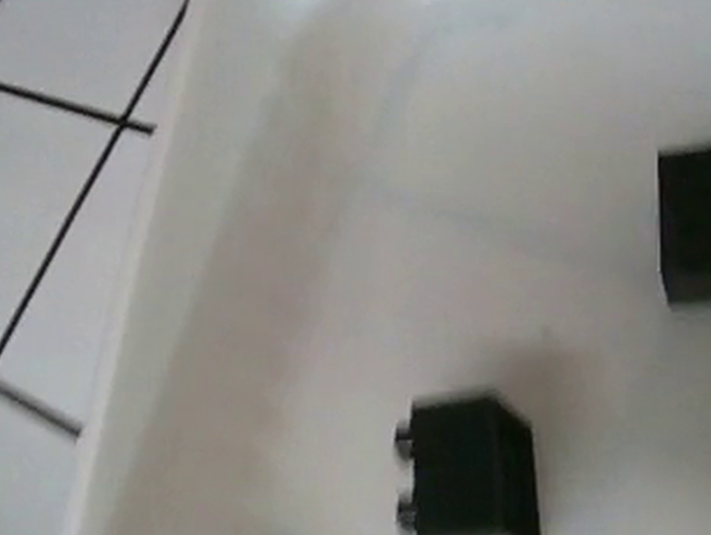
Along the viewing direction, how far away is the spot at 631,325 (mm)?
220 mm
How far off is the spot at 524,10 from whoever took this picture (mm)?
266 mm
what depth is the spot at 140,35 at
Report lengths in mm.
335 mm
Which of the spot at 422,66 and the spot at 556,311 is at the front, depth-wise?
The spot at 556,311
